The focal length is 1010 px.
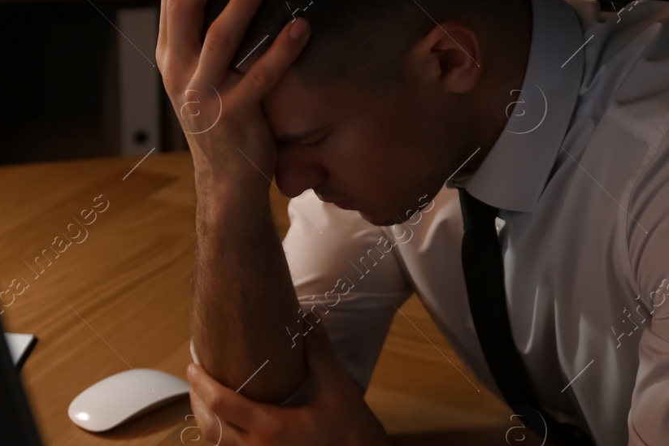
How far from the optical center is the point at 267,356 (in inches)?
43.2

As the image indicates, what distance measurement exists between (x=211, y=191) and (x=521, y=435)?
444 mm

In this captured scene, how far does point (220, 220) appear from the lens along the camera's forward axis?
114 centimetres

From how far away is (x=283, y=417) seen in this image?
40.3 inches

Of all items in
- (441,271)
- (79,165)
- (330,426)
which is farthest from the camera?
(79,165)

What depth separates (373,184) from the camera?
3.64 ft

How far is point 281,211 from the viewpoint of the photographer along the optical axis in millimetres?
1709

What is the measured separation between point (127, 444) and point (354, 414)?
253mm

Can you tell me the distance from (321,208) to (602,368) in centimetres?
44

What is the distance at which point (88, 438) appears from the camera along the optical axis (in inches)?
42.6

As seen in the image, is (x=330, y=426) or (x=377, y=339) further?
(x=377, y=339)

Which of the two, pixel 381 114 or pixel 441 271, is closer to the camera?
pixel 381 114

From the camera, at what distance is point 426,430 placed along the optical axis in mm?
1126

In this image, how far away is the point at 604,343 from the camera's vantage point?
1093mm

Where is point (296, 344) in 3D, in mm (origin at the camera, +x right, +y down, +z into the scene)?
(-42, 134, 1108)

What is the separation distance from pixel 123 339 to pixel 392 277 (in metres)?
0.35

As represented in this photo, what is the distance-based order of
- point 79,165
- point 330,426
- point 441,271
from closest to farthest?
point 330,426 → point 441,271 → point 79,165

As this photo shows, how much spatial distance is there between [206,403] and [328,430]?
15 cm

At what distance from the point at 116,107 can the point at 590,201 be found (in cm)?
168

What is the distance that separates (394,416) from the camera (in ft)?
3.80

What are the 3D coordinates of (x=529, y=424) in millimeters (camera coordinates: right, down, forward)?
(223, 230, 1136)

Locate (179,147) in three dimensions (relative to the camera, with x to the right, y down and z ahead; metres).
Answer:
(-0.43, -0.21, 2.81)
